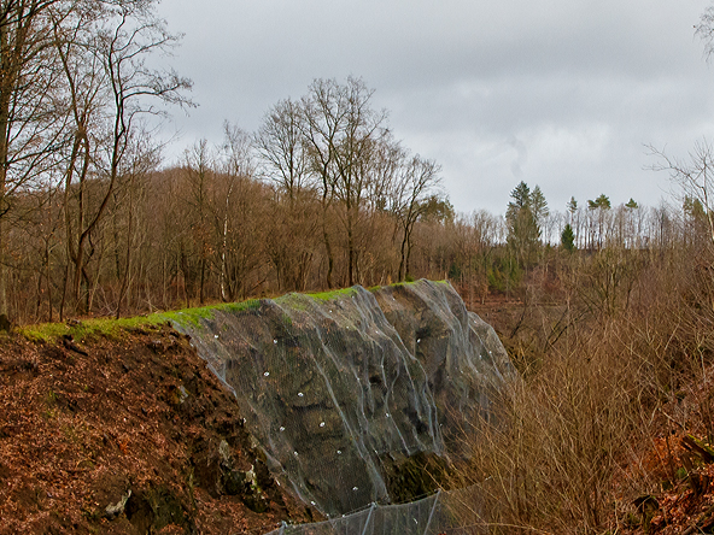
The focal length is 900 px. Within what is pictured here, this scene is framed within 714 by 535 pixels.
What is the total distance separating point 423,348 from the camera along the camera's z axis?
4111 centimetres

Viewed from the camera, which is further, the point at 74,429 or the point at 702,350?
the point at 74,429

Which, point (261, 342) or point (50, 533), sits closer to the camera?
point (50, 533)

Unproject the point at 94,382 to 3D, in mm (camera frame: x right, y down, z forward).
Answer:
(-6662, 2947, 24121)

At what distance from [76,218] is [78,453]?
53.0 ft

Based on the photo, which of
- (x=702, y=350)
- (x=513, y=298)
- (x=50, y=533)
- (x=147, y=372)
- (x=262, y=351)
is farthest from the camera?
(x=513, y=298)

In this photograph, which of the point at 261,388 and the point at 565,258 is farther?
the point at 565,258

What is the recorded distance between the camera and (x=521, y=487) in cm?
1260

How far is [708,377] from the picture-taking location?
13.7 metres

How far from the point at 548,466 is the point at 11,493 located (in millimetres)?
11789

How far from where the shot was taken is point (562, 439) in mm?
12423

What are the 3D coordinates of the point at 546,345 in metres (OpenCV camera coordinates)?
(5.15, 2.09, 23.94)

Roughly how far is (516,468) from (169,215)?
3374cm

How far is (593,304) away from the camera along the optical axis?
2648cm

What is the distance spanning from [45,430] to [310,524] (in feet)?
23.5

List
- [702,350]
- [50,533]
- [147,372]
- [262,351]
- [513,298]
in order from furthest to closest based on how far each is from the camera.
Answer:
1. [513,298]
2. [262,351]
3. [147,372]
4. [50,533]
5. [702,350]

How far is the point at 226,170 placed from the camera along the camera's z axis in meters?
42.7

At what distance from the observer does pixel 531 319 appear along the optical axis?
55.7 meters

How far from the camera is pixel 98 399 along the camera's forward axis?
23.7 meters

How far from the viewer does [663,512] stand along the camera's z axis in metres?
8.84

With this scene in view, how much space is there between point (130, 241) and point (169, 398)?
463 inches

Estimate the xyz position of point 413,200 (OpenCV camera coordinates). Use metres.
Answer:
(3.24, -3.76, 50.34)

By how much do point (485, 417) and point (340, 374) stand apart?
48.0 ft
